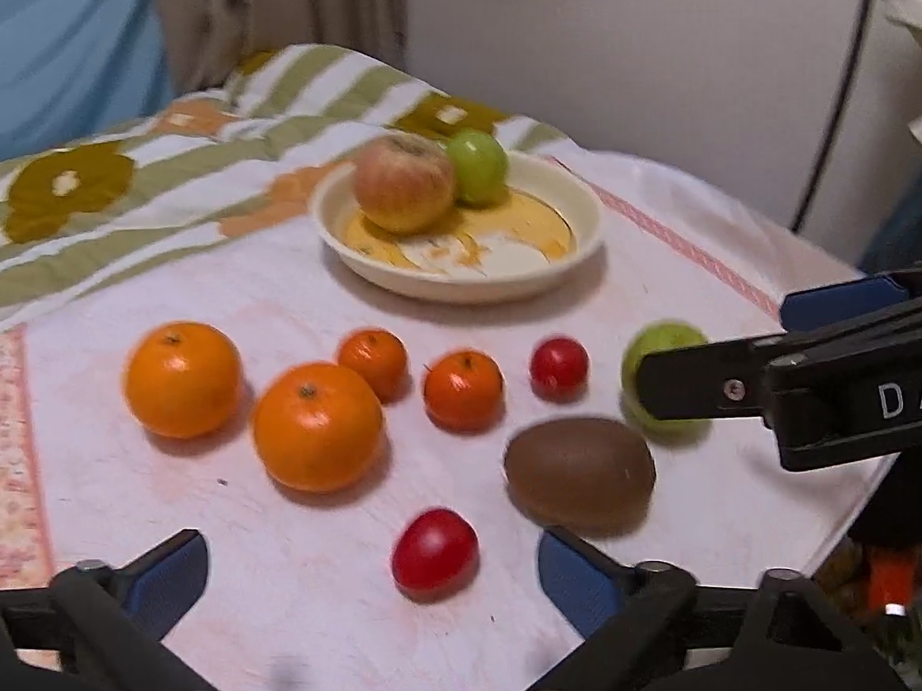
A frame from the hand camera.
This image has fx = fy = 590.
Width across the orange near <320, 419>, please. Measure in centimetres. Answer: roughly 5.6 centimetres
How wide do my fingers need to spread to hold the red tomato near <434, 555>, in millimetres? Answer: roughly 36 millimetres
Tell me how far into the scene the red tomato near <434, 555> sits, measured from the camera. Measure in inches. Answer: roughly 8.6 inches
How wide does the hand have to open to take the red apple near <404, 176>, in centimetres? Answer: roughly 6.6 centimetres
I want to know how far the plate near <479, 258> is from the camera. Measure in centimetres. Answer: roughly 37.7 centimetres
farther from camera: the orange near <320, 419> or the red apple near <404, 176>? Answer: the red apple
